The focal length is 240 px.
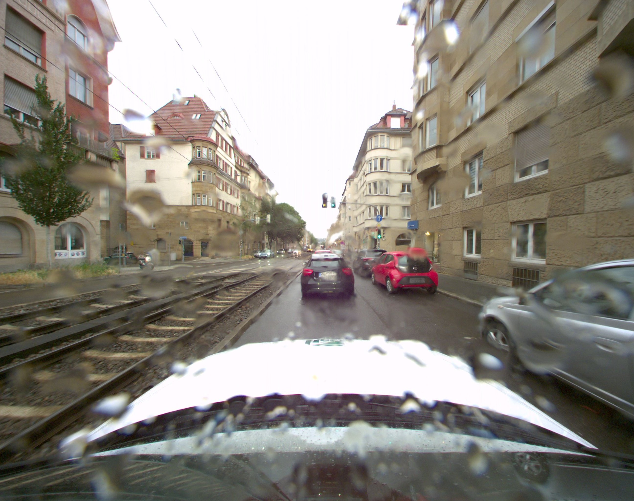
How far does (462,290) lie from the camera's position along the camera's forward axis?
26.0 ft

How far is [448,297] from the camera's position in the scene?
728cm

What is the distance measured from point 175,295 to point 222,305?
2618 mm

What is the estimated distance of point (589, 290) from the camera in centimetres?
241

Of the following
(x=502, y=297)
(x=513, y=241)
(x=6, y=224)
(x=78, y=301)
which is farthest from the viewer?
(x=6, y=224)

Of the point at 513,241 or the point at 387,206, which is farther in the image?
the point at 387,206

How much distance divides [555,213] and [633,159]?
6.43 feet

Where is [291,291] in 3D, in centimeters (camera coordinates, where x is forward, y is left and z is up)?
(896, 112, -158)

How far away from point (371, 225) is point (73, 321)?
102ft

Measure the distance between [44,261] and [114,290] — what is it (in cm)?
1002

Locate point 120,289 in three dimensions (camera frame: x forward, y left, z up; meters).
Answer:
(8.91, 7.56, -1.49)

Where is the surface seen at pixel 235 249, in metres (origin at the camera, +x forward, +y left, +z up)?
(44.03, 15.92, 0.00)

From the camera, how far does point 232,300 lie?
7861 mm

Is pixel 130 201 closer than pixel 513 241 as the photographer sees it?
No

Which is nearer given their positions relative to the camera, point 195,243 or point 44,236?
point 44,236

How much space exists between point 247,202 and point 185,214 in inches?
390

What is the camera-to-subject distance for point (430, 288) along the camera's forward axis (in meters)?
8.25

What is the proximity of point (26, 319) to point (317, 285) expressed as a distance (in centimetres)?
692

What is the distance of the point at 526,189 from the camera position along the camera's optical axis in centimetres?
783

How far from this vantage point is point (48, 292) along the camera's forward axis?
8.39 metres

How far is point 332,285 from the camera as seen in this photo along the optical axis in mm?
7369

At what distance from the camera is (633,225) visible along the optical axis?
520cm

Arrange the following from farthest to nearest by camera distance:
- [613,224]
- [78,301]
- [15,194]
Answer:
[15,194] > [78,301] > [613,224]
